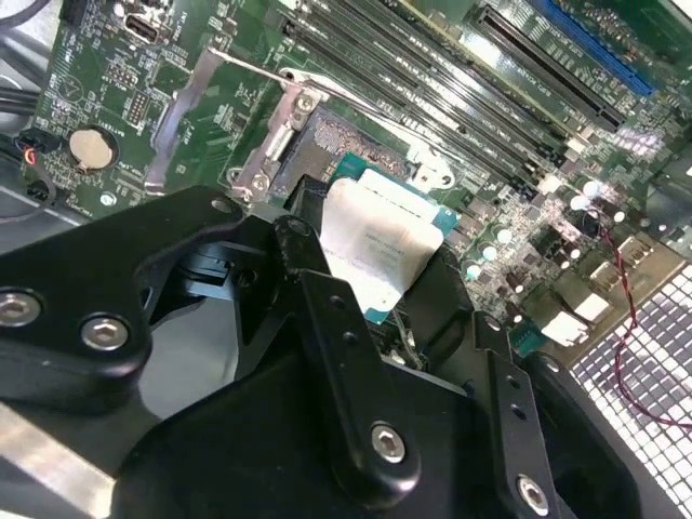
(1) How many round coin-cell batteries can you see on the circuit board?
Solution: One
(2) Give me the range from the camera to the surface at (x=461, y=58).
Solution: 19.7 centimeters.
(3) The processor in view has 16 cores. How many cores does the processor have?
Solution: The processor has 16 cores.
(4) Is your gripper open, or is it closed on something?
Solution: Your gripper is closed on a silver-topped processor.
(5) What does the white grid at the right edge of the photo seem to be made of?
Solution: Metal or plastic mesh
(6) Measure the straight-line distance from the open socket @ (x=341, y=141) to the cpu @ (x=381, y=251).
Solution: 8.5 centimeters.
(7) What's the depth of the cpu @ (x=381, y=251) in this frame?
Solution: 15.0 centimeters.
